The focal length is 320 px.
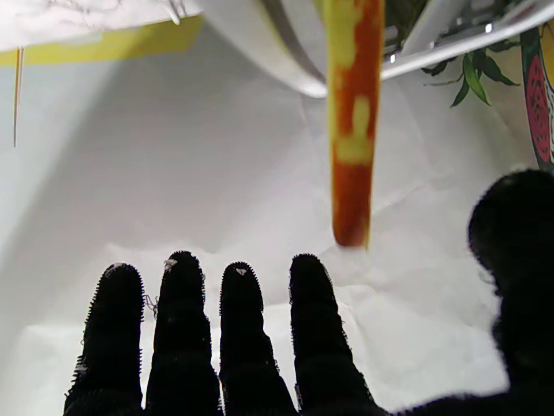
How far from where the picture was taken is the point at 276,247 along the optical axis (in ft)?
1.990

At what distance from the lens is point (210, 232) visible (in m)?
0.583

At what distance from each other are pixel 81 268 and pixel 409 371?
0.702 metres

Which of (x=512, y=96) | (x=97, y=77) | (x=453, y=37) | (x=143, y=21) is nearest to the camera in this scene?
(x=453, y=37)

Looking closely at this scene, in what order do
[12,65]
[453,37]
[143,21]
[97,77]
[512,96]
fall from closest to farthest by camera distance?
1. [453,37]
2. [143,21]
3. [12,65]
4. [97,77]
5. [512,96]

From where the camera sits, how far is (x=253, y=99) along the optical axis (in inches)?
24.75

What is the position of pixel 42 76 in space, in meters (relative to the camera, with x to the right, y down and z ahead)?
(-0.423, -0.237, 0.536)

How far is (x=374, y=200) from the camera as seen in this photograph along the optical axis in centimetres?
66.8

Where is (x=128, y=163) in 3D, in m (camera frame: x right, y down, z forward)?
(-0.282, -0.084, 0.580)

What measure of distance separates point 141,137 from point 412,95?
0.576m

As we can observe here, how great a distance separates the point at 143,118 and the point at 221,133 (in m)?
0.156

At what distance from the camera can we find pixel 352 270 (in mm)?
647

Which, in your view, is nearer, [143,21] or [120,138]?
[143,21]

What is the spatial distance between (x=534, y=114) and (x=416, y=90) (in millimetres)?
391

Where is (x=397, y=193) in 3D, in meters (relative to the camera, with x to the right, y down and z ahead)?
(0.252, -0.031, 0.685)

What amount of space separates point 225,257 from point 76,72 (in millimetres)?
448

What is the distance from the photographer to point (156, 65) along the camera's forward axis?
0.624 metres

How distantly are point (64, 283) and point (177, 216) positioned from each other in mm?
234

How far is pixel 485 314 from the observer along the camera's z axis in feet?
2.449

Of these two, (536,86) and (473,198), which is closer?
(473,198)

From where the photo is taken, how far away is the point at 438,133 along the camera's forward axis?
729mm

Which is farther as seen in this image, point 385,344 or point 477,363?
point 477,363

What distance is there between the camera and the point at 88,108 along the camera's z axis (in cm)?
58.1
